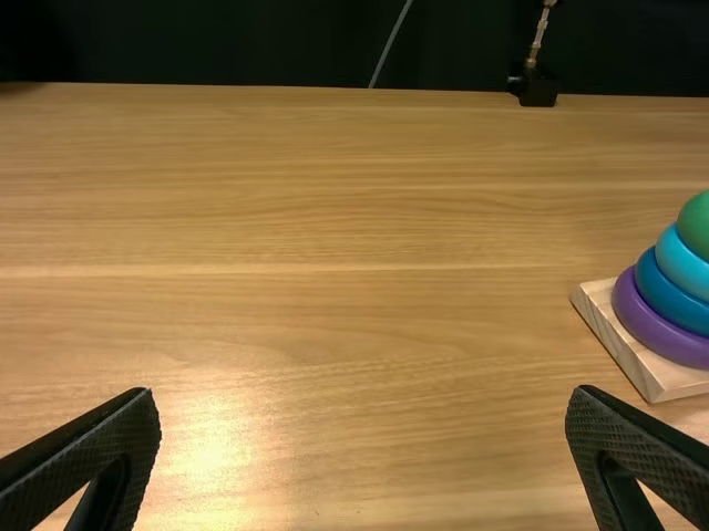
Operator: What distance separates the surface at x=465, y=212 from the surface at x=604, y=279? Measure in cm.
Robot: 12.4
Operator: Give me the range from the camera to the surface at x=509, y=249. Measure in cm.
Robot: 33.9
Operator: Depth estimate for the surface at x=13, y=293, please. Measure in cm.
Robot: 28.1
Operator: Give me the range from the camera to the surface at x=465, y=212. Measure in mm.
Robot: 374
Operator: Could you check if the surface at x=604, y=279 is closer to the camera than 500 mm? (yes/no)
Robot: yes
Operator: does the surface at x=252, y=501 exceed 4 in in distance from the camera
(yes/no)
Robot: yes
